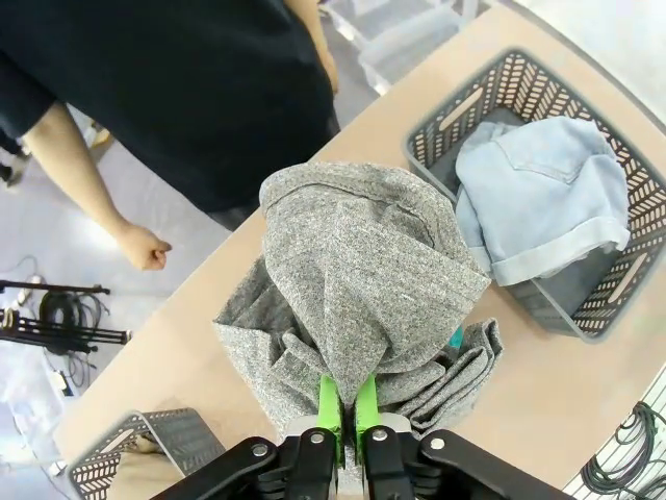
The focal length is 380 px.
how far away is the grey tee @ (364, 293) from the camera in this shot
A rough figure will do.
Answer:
Roughly 12 cm from the viewpoint.
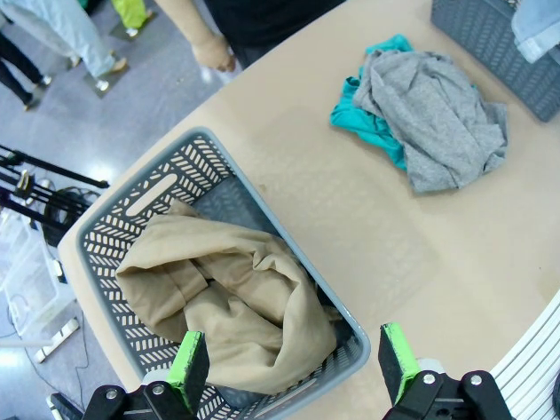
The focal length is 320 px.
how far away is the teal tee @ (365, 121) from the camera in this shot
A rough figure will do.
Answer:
Roughly 40 cm from the viewpoint.
